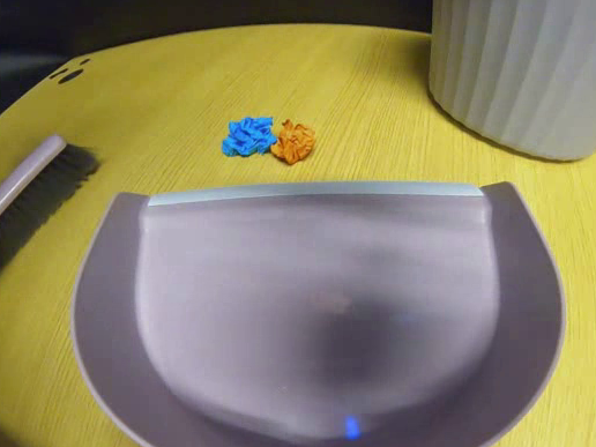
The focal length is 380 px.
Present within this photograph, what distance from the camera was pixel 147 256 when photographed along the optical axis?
0.19 meters

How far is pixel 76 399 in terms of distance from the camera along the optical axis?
0.19 m

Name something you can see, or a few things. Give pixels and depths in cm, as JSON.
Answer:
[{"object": "dustpan", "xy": [315, 317], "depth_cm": 17.2}]

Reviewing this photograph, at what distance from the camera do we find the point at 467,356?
148mm

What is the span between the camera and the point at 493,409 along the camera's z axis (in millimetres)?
109

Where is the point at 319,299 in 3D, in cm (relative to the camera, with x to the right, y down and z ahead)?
(1.0, 4.2, 17.6)

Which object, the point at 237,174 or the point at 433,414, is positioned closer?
the point at 433,414

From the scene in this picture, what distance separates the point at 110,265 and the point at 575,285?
28.8 cm

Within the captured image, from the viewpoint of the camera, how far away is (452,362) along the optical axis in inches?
5.85

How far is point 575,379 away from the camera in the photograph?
6.26 inches

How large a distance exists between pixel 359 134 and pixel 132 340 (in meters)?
0.25

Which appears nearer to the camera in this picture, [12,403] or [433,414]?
[433,414]

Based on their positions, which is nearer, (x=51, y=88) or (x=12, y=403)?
(x=12, y=403)

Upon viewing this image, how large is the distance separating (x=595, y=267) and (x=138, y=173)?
38.5cm

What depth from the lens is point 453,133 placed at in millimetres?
307

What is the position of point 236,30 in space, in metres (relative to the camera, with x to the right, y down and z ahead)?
(-0.101, -0.365, 0.522)

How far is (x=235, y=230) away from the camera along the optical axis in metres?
0.19

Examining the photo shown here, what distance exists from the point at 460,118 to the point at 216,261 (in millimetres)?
255
